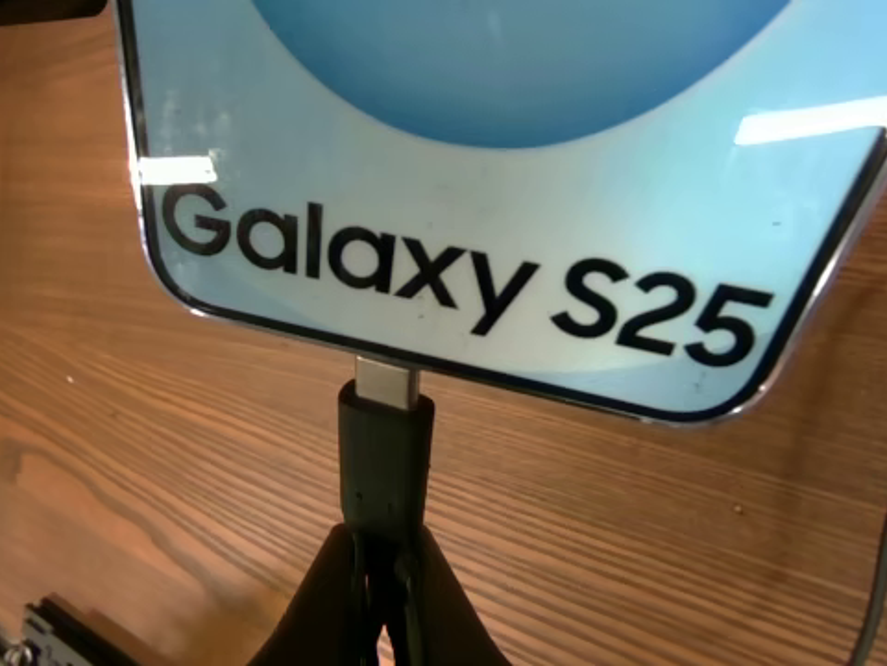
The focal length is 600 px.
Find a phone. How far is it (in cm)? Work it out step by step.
Pixel: (525, 195)
Edges: (139, 211), (869, 211)
Apparent span = 869 - 139 = 730 px
Real span ≈ 7.1 cm
Distance = focal length × real span / apparent span = 600 × 7.1 / 730 = 5.8 cm
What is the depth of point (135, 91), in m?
0.062
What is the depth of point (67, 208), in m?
0.517
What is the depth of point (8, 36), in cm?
57.4
